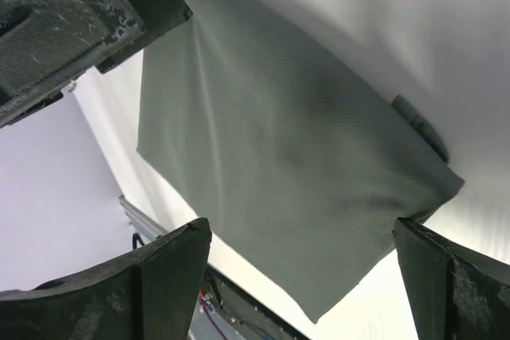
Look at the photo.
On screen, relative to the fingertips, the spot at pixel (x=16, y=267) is lower.
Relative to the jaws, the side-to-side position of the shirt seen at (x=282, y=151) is 0.012 metres to the left.
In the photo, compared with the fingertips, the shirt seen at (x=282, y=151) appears higher.
